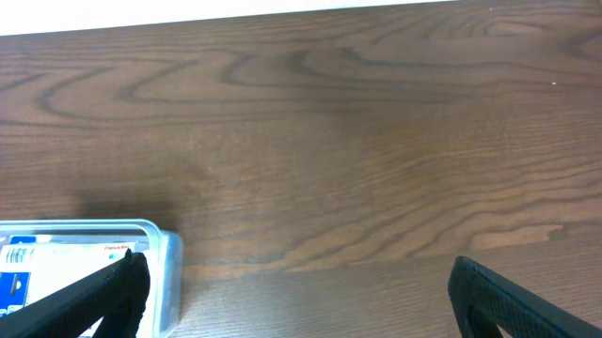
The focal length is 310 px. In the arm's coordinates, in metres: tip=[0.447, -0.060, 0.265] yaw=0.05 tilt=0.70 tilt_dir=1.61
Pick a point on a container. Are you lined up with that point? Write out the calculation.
Container: pixel (70, 231)
Where the gripper would land if it went straight down: (295, 259)
Offset right in the image ≈ -0.253 m
Offset up in the image ≈ 0.027 m
Image right, in the arm's axes = (cos(yaw), sin(yaw)) = (cos(0.05), sin(0.05)) = (0.999, 0.050)
Image up, in the arm's axes = (-sin(yaw), cos(yaw)) = (-0.050, 0.999)
Move = offset right × image right + offset up × image up = -0.253 × (0.999, 0.050) + 0.027 × (-0.050, 0.999) = (-0.254, 0.014) m
New position = tip + move = (0.447, -0.060) + (-0.254, 0.014) = (0.193, -0.046) m
Length of the move = √((-0.254)² + 0.014²) = 0.254 m
Lined up (within 0.02 m)? 0.254 ≥ 0.02, so no
